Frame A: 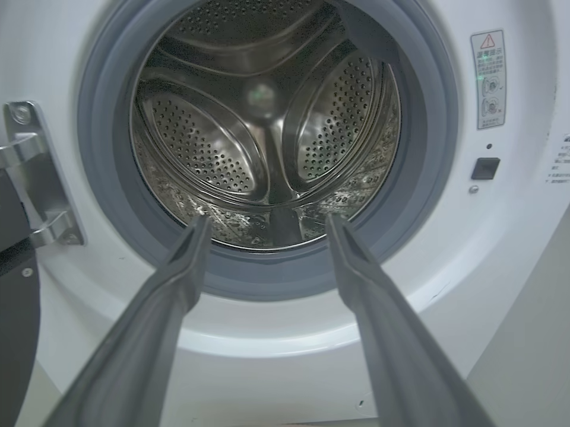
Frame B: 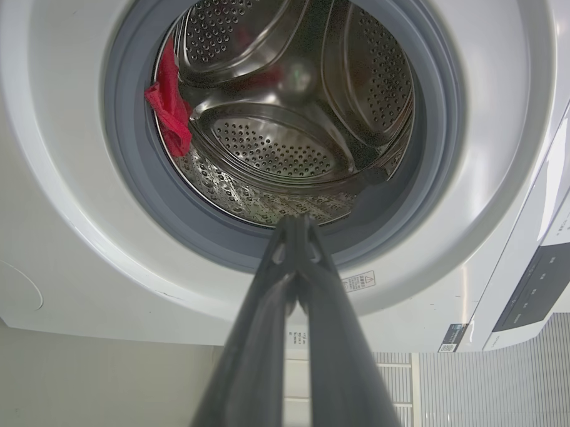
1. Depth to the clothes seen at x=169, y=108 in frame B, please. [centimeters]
approx. 37.3 centimeters
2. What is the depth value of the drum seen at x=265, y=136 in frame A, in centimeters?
approx. 63.5 centimeters
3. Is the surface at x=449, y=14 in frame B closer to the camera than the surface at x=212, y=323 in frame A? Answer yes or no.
yes
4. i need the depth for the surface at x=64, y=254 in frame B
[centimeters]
approx. 38.9 centimeters
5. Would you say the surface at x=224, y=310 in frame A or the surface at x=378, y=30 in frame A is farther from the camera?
the surface at x=224, y=310 in frame A
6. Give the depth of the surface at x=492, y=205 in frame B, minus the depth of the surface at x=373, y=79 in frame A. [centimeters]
-29.8 centimeters
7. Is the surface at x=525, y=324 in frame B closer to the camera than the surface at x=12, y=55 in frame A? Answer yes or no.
no
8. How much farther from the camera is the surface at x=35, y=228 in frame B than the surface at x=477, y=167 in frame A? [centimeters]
8.3 centimeters
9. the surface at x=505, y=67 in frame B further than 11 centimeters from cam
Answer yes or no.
yes
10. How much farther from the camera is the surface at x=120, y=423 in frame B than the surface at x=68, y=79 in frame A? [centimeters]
61.8 centimeters
